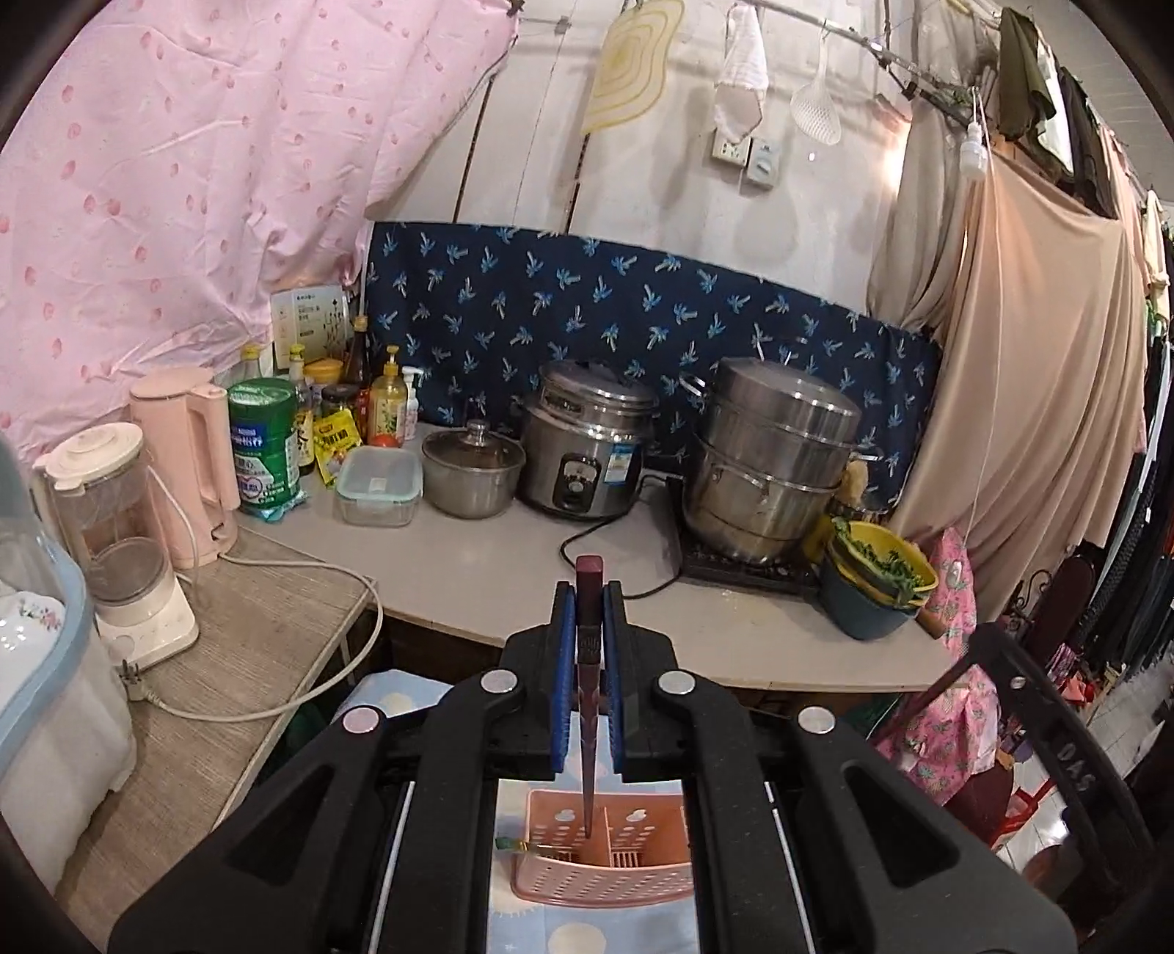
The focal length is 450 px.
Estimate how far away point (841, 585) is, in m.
0.682
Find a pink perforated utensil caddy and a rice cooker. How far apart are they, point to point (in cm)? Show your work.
Pink perforated utensil caddy: at (633, 859), depth ≈ 32.8 cm
Rice cooker: at (588, 419), depth ≈ 76.3 cm
Difference across the image ≈ 48.1 cm
Depth difference = 76.3 − 32.8 = 43.5 cm
Straight-line distance = √(difference across the image² + depth difference²) = √(48.1² + 43.5²) = 64.9 cm
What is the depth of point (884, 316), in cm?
95.6
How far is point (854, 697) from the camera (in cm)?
76.7
